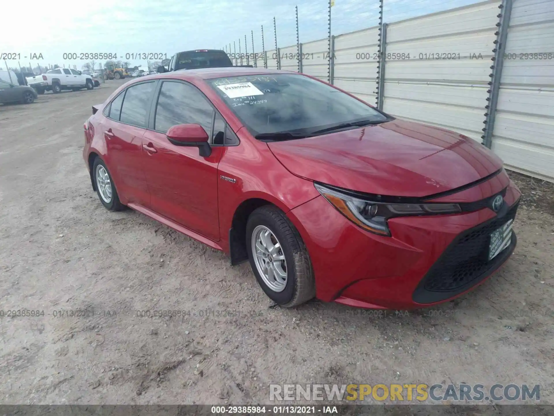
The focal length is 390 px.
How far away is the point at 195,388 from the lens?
223 cm

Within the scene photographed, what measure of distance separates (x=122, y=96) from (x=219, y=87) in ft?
5.86

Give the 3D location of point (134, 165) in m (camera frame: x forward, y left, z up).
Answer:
(3.95, 1.42, 0.43)

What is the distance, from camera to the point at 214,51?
12.2 meters

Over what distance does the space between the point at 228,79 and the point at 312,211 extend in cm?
169

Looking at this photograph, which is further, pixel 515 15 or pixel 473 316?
pixel 515 15

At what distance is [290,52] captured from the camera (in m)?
13.9

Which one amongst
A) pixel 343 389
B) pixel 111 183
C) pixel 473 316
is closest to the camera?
pixel 343 389

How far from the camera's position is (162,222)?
380cm

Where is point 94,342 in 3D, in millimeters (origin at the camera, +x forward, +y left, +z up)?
(2648, 1227, -904)

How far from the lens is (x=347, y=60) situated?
984 cm

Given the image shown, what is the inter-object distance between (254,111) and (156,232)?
77.4 inches

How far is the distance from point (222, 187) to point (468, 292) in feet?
5.93

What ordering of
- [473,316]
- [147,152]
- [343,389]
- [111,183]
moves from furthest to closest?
1. [111,183]
2. [147,152]
3. [473,316]
4. [343,389]

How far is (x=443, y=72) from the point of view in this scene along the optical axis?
21.4ft

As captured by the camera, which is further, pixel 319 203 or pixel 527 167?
pixel 527 167

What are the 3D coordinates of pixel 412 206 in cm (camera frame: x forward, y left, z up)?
(217, -75, 1)

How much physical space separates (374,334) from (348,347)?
0.72 ft

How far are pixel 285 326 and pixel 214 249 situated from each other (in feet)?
4.51

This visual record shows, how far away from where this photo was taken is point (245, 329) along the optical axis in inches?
105

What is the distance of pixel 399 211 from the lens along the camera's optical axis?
2.17m

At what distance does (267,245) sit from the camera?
277 centimetres

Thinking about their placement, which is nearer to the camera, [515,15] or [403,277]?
[403,277]
